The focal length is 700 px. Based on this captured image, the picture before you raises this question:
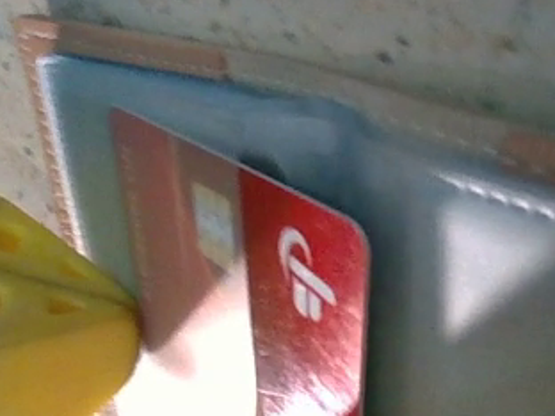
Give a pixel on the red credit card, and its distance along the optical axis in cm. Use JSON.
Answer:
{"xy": [305, 288], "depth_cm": 8.1}

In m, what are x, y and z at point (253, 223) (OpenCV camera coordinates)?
(-0.003, 0.002, 0.085)

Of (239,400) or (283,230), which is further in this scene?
(239,400)

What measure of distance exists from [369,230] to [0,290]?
0.06m

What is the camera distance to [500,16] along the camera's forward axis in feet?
0.21

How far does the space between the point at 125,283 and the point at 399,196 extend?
6.8 cm

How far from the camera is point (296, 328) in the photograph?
0.277 feet

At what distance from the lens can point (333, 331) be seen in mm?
79

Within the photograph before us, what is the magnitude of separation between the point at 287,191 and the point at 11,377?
0.171 ft

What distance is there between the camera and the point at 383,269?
7.5 cm

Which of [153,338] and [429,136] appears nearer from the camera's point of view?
[429,136]

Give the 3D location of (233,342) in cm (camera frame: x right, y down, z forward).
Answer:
(-0.6, 1.9, 9.8)

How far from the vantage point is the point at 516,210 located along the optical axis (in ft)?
0.20

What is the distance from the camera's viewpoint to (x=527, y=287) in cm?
6.3

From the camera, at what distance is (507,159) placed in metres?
0.06

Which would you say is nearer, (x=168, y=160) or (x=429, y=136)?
(x=429, y=136)

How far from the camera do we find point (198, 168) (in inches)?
3.57
